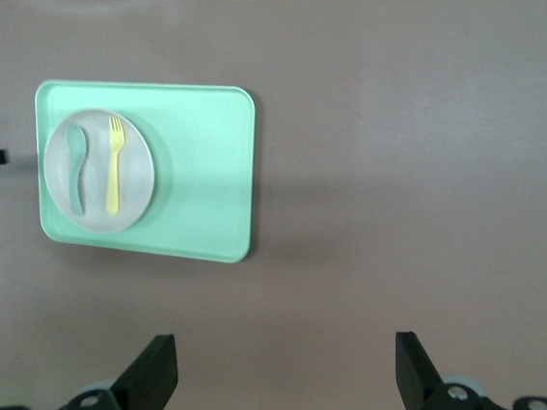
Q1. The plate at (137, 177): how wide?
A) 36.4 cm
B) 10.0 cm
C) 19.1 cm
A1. C

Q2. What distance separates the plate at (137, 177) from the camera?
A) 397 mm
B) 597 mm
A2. B

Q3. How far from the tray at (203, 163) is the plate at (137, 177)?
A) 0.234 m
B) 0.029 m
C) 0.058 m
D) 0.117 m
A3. D

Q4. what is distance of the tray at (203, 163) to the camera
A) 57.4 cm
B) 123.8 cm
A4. A

